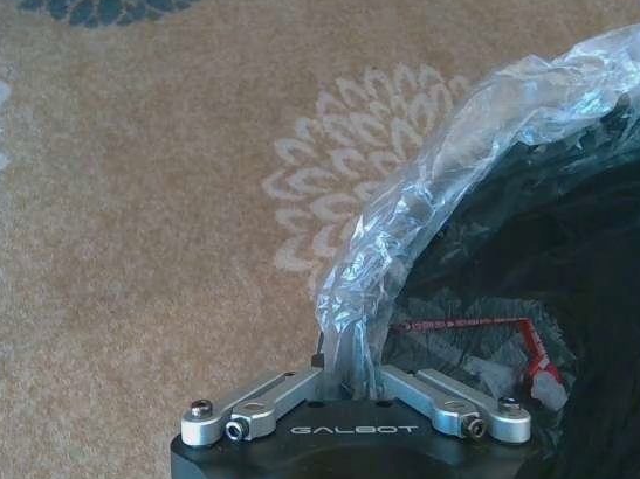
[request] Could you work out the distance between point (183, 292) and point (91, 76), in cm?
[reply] 31.5
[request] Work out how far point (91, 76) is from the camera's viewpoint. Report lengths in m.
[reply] 0.598
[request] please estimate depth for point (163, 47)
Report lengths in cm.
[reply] 63.1
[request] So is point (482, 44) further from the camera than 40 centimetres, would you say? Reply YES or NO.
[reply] YES
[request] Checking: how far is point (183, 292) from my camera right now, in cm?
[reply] 52.2
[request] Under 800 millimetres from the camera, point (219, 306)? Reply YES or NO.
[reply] YES
